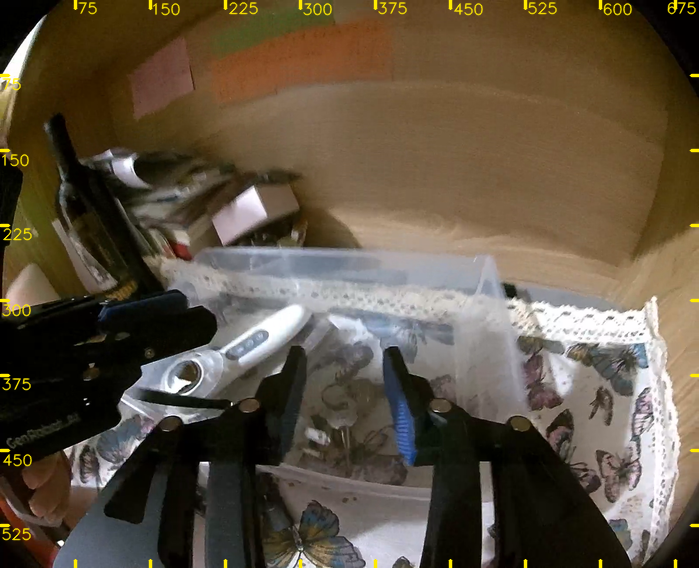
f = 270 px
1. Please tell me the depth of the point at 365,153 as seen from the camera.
Approximately 24.4 cm.
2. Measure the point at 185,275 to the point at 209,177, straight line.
Approximately 11.8 cm.
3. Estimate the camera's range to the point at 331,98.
Approximately 21.3 cm.
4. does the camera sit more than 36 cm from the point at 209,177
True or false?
False.
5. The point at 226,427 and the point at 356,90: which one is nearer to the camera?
The point at 226,427.
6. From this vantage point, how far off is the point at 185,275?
Approximately 28.1 cm.
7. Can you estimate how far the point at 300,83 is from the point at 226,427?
Approximately 28.1 cm.
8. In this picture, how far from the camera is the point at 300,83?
Approximately 20.7 cm.
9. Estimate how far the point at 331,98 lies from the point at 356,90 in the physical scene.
Approximately 2.6 cm.
